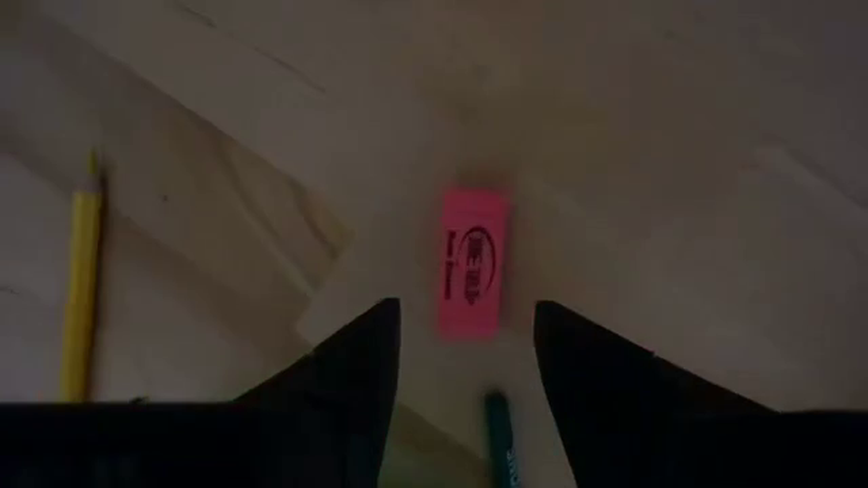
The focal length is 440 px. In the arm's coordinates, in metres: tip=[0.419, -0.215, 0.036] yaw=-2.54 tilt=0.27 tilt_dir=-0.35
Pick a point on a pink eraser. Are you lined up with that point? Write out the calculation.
Pink eraser: pixel (474, 265)
Where the gripper would land: (485, 291)
Offset right in the picture ~ -0.004 m
Offset up in the picture ~ 0.009 m
Picture right, in the arm's axes = (cos(yaw), sin(yaw)) = (cos(-2.54), sin(-2.54)) = (-0.824, -0.566)
Picture up, in the arm's axes = (-sin(yaw), cos(yaw)) = (0.566, -0.824)
Move = offset right * picture right + offset up * picture up = -0.004 * (-0.824, -0.566) + 0.009 * (0.566, -0.824) = (0.008, -0.005) m
Goal = tip + move = (0.419, -0.215) + (0.008, -0.005) = (0.427, -0.220) m
Distance to move = sqrt(0.008**2 + (-0.005)**2) = 0.009 m
Lined up (within 0.02 m)? 0.009 < 0.02, so yes
